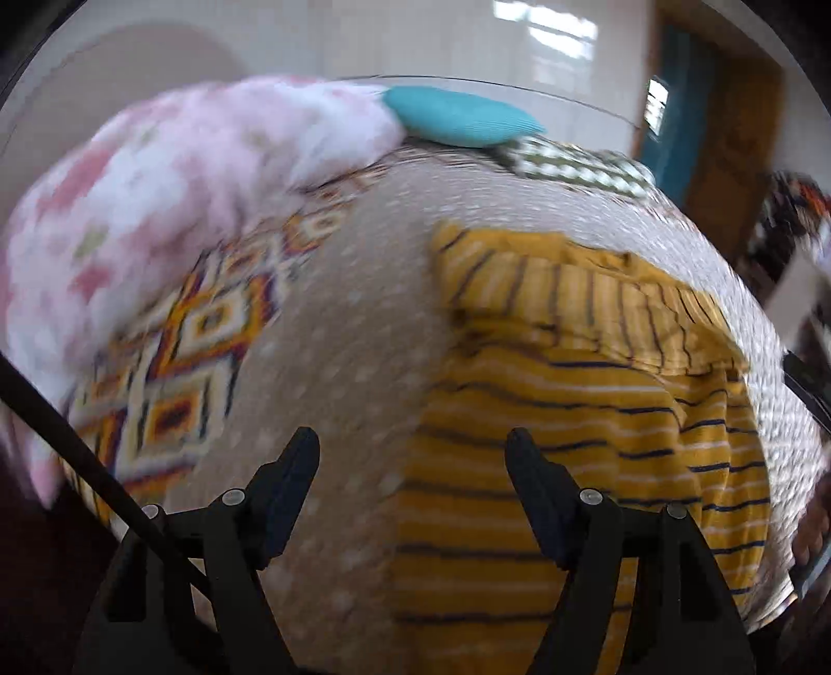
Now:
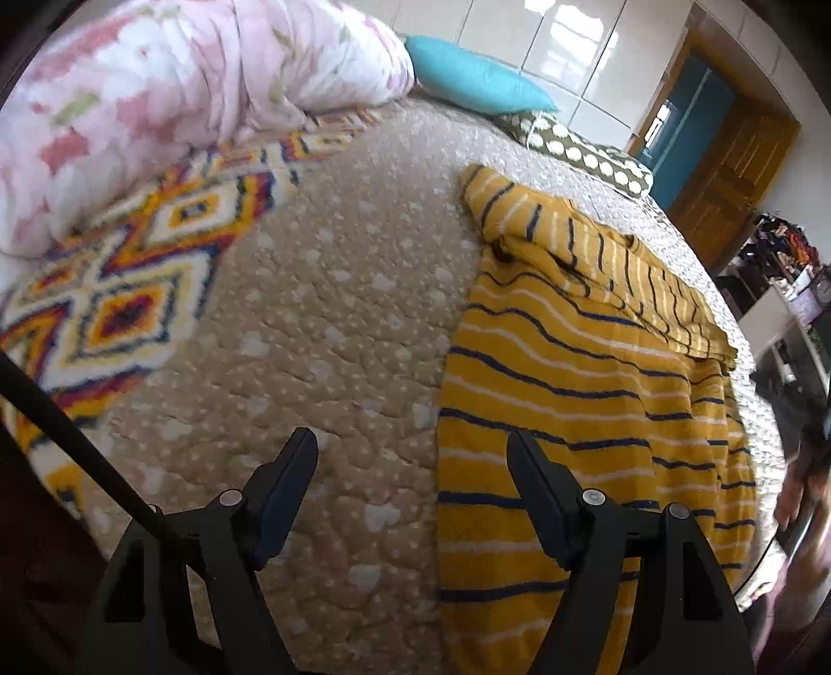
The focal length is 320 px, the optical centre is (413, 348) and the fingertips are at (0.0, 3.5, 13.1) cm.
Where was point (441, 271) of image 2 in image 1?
[416, 352]
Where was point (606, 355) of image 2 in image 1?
[577, 404]
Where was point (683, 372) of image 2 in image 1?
[671, 402]
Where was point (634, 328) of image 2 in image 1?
[613, 368]
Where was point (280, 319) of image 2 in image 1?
[285, 414]
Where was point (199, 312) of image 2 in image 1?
[227, 412]
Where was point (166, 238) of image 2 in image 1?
[194, 347]
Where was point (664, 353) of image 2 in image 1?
[649, 387]
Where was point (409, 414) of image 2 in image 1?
[381, 483]
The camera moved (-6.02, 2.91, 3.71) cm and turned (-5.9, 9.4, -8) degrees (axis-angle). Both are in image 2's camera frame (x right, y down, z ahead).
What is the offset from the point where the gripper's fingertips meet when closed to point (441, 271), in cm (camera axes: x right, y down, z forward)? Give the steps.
Same point in image 1: (416, 352)
Lens distortion: small
Without the rotation = (416, 352) rotated by (5.9, -9.4, 8) degrees = (365, 316)
Disparity in x = 365 − 441 = -76 px
Pixels from centre = 365 − 413 = -48 px
Depth = (focal length × move right − pixels from centre × move ahead) ÷ disparity = (320 × (-6.02) − (-48) × 3.71) ÷ (-76) = (-1926.4 − (-178.08)) ÷ (-76) = -1748.32 ÷ (-76) = 23.0 cm
Right of the camera = (x − centre x) × depth ÷ focal length = (441 − 413) × 23.0 ÷ 320 = 2.0 cm
Down from the camera = (y − centre y) × depth ÷ focal length = (271 − 348) × 23.0 ÷ 320 = -5.5 cm
Offset = (right, down, depth) − fingertips = (2.0, -5.5, 23.0) − (0.0, 3.5, 13.1) = (2.0, -9.0, 9.9) cm
Between the fingers? no
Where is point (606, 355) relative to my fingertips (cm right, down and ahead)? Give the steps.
Same point in image 1: (577, 404)
Lens distortion: too large to triangulate
Estimated depth ≈ 21.1 cm
Right of the camera ≈ 14.7 cm
Down from the camera ≈ 0.5 cm
Offset = (right, down, depth) − fingertips = (14.7, 0.5, 21.1) − (0.0, 3.5, 13.1) = (14.7, -3.0, 8.0) cm
Between the fingers? no
